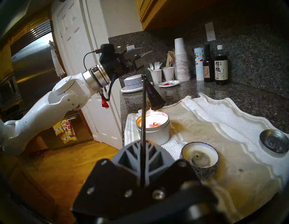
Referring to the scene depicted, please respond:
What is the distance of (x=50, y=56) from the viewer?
4.485 feet

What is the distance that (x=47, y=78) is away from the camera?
4.799 feet

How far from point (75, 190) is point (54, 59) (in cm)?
171.6

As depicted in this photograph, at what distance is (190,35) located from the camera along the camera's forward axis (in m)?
0.736

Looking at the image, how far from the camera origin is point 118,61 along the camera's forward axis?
33.5 centimetres

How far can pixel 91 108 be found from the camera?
1.509 meters

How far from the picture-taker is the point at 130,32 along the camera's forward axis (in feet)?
2.862

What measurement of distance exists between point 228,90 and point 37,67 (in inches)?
90.20

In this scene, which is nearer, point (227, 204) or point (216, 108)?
point (227, 204)

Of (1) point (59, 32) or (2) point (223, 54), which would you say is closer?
(2) point (223, 54)

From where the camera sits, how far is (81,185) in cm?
112.4

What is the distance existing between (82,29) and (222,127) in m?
1.354

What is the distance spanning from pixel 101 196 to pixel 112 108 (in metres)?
1.243

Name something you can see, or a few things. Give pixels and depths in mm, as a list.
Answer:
- small patterned candle [201, 158]: 168 mm

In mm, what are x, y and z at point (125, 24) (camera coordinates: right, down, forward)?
(-147, -731, 841)

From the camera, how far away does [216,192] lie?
127 mm

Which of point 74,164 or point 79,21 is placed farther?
point 74,164

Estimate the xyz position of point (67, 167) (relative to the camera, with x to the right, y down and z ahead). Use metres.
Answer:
(-1.085, 0.823, 1.418)
